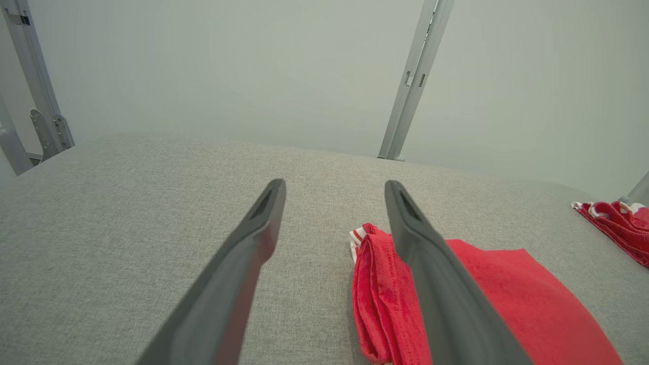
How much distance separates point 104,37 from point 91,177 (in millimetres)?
531

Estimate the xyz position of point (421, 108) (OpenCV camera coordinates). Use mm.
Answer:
(287, -199, 730)

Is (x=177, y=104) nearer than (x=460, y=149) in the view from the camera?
Yes

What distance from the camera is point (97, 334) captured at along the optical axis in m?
0.164

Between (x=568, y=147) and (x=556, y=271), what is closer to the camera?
(x=556, y=271)

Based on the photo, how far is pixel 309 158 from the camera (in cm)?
42.9

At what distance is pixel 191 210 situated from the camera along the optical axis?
27.3 centimetres

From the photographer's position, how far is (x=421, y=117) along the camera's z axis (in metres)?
0.745

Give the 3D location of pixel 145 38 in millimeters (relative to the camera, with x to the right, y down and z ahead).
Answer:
(-451, -344, 601)

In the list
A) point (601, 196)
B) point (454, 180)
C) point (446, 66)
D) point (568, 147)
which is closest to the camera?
point (454, 180)

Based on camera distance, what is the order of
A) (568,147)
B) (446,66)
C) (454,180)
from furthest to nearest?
(568,147), (446,66), (454,180)

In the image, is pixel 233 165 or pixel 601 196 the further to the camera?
pixel 601 196

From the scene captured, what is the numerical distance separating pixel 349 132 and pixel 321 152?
12.16 inches

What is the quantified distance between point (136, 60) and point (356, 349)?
808 millimetres

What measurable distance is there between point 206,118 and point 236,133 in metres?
0.093

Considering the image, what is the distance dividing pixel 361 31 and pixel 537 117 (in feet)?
2.014

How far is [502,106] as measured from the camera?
0.728 meters

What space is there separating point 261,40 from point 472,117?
645mm

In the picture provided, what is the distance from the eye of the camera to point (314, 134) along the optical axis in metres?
0.754

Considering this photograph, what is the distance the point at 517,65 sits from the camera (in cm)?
66.8

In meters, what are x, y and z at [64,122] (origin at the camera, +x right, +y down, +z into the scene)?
(-0.787, -0.157, 0.705)

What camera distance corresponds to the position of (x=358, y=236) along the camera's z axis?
0.249 m

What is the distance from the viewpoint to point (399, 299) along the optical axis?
0.194 meters
